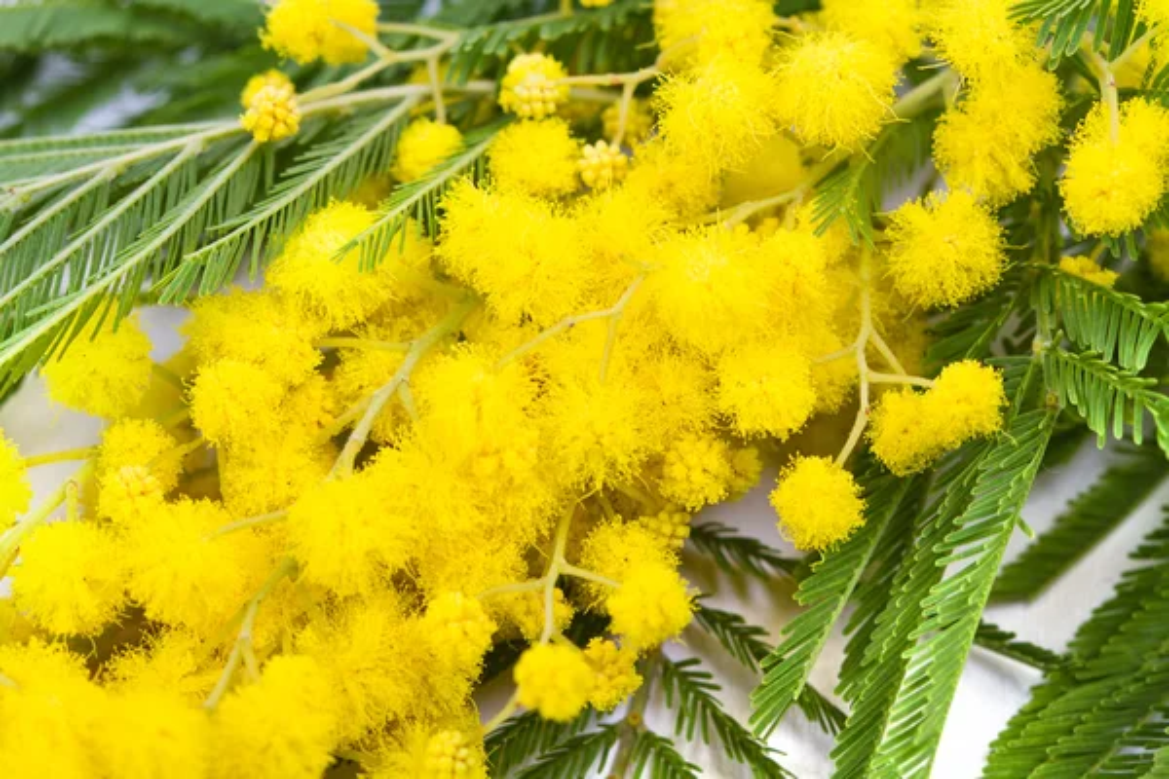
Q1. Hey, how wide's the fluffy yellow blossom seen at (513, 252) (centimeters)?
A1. 1.2 centimeters.

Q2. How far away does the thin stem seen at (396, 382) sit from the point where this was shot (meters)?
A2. 0.199 meters.

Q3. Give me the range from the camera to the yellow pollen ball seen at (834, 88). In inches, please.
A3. 7.9 inches.

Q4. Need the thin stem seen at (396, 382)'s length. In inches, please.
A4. 1.0 inches.

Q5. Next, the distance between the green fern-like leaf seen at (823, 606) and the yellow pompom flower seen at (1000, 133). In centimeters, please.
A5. 5.6 centimeters.

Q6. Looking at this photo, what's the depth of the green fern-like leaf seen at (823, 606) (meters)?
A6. 0.196 meters.

